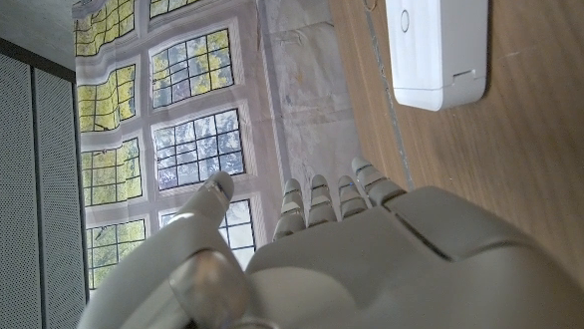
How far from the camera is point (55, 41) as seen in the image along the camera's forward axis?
1146 millimetres

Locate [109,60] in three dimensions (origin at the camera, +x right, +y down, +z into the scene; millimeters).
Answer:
(-619, -323, 736)

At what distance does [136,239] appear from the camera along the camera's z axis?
0.622m

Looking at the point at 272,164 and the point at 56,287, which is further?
the point at 56,287

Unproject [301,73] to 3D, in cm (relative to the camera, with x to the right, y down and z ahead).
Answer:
(2.4, -21.9, 58.6)

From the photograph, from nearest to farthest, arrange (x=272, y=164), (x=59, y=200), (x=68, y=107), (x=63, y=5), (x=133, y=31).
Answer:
(x=272, y=164) → (x=133, y=31) → (x=63, y=5) → (x=59, y=200) → (x=68, y=107)

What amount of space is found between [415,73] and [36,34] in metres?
1.747

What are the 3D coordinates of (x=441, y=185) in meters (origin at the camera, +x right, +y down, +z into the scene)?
(0.139, 0.019, 0.211)

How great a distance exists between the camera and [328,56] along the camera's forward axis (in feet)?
1.920

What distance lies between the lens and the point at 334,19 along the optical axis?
1.817 ft

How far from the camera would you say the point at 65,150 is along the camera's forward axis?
120.6 centimetres

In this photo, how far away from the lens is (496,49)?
12.6cm

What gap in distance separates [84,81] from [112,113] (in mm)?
171

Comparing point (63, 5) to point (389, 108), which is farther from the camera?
point (63, 5)

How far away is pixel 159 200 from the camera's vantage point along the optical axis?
60.8 centimetres

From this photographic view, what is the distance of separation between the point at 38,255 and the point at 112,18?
1.070m

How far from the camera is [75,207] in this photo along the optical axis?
117.8cm

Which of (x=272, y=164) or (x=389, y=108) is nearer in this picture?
(x=389, y=108)

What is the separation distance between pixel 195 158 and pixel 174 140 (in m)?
0.086

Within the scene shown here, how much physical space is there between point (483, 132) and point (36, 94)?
6.001 ft

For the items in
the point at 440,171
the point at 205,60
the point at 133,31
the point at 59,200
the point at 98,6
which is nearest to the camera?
the point at 440,171

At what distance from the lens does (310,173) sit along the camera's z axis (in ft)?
1.799

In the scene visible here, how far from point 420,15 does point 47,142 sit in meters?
1.708
